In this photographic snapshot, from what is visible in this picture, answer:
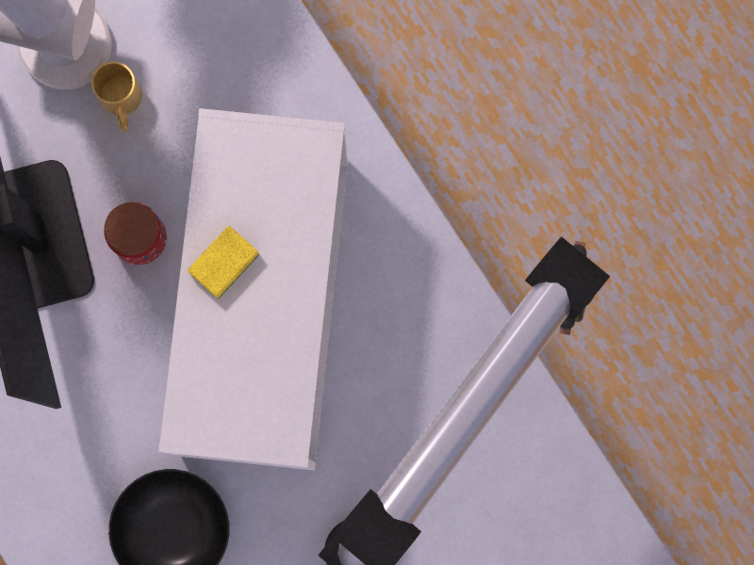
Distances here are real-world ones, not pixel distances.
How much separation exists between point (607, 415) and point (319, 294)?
1.166 metres

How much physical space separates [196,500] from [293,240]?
47.1 cm

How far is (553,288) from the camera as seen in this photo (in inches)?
88.83

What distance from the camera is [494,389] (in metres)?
2.211

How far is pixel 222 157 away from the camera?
7.947 feet

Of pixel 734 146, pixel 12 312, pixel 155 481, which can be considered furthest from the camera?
pixel 734 146

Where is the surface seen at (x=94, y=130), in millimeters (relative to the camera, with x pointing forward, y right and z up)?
(2705, -440, 237)

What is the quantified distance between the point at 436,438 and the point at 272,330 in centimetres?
32.8

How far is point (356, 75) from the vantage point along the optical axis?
3.493 metres

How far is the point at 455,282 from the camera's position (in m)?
2.674

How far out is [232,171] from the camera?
242.0cm

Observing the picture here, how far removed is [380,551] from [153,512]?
0.602 metres

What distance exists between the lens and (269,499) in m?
2.634

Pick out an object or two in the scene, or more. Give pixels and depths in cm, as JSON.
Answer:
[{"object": "mug", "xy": [117, 90], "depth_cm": 270.9}, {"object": "jar", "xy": [135, 233], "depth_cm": 258.4}]

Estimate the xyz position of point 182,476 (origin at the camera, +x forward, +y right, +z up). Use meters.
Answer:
(2.606, -0.292, -0.292)

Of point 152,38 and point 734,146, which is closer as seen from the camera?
point 152,38

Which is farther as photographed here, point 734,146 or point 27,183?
point 734,146

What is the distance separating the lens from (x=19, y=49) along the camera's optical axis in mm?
2687
